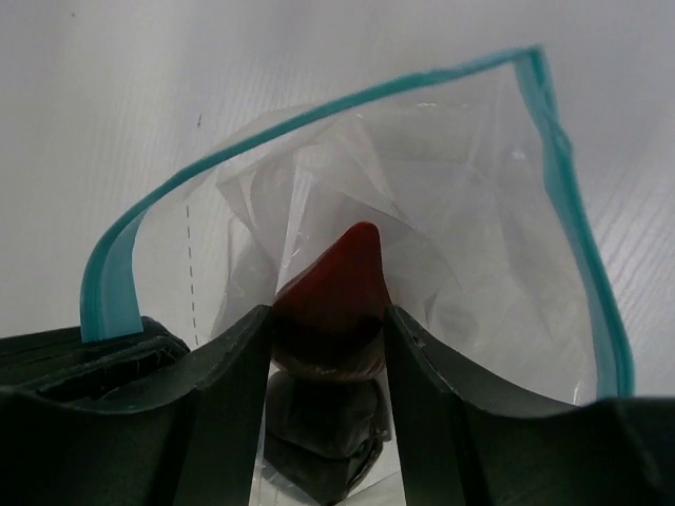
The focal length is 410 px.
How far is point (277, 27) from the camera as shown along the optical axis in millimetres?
171

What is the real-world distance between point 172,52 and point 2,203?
0.491 feet

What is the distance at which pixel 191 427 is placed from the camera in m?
0.064

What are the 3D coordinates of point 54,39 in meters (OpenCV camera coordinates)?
(-0.142, -0.109, 0.205)

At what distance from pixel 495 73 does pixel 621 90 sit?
0.139 feet

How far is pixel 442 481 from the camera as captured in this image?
73mm

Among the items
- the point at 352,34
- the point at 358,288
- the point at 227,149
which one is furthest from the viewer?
the point at 227,149

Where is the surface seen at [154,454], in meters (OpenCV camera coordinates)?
(-0.023, 0.025, 0.052)

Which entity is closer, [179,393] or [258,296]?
[179,393]

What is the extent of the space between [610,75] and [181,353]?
16.2 cm

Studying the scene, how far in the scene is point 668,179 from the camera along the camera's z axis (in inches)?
5.61

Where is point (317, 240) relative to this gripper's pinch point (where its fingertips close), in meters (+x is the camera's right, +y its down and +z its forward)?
(-0.005, -0.027, 0.036)

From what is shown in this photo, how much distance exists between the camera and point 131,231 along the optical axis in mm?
217

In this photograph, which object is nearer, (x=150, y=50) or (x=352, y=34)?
(x=352, y=34)

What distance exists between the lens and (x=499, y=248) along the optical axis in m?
0.164

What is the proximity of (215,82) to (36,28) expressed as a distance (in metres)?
0.107

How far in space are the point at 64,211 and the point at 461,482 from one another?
247mm

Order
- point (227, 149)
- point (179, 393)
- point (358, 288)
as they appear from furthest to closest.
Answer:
point (227, 149), point (358, 288), point (179, 393)

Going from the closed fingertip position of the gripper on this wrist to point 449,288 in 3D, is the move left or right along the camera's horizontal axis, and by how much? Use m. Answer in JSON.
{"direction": "right", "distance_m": 0.051}

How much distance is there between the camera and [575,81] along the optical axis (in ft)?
0.472

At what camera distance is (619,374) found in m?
0.161

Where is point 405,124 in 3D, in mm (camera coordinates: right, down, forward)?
(27, -52, 164)

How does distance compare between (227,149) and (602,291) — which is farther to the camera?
(227,149)

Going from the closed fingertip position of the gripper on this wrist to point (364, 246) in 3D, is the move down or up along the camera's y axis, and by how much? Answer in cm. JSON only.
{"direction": "up", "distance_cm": 2.4}

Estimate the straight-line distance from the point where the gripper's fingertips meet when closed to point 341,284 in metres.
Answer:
0.015

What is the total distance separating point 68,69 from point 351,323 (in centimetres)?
19.5

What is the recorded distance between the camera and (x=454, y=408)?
6.6 centimetres
